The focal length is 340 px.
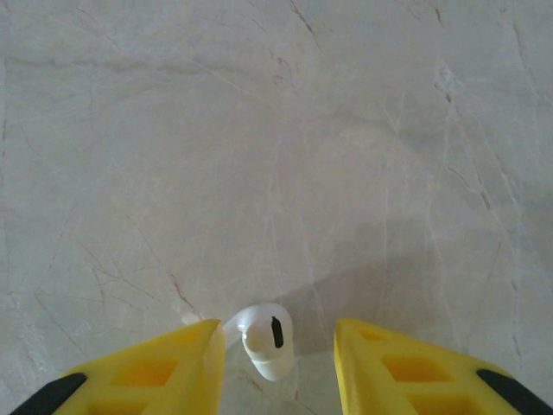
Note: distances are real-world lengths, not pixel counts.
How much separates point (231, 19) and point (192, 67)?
0.023 meters

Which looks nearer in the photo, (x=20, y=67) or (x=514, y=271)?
(x=514, y=271)

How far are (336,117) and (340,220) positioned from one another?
1.33 inches

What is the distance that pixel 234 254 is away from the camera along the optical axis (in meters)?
0.114

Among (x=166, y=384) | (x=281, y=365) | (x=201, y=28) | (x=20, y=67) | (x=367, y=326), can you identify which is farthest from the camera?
(x=20, y=67)

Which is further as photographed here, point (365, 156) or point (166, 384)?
point (365, 156)

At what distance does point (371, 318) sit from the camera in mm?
99

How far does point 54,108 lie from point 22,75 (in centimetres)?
2.8

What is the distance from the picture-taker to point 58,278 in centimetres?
13.3

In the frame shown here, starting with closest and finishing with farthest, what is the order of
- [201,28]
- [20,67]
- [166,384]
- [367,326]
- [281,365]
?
[166,384], [367,326], [281,365], [201,28], [20,67]

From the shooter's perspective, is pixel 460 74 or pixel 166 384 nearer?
pixel 166 384

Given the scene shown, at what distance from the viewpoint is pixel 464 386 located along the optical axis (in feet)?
0.190

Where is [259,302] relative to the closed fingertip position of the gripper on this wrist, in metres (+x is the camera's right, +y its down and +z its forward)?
(-0.006, -0.005, 0.017)

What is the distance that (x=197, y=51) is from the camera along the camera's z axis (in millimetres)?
129

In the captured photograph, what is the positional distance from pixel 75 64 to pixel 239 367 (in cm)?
14.2

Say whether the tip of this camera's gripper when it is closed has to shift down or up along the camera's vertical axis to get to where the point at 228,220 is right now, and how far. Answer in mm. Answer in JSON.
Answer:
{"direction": "up", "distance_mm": 31}

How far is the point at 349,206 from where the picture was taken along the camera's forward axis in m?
0.106

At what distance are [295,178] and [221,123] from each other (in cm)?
3.5

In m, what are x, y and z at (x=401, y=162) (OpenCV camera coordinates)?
(0.039, -0.014, 0.103)

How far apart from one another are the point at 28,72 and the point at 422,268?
0.601ft

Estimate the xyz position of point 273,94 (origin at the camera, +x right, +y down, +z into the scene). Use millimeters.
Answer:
(0, -40, 118)

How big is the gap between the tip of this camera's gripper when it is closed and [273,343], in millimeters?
9

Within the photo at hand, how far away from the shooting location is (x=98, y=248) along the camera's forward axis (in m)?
0.130

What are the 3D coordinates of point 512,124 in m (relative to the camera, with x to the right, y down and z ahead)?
(0.069, -0.024, 0.096)

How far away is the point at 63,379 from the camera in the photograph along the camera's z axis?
6.3cm

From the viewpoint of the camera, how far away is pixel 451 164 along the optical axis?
0.325ft

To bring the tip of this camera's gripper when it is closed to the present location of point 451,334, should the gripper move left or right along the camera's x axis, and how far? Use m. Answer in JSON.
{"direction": "right", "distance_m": 0.048}
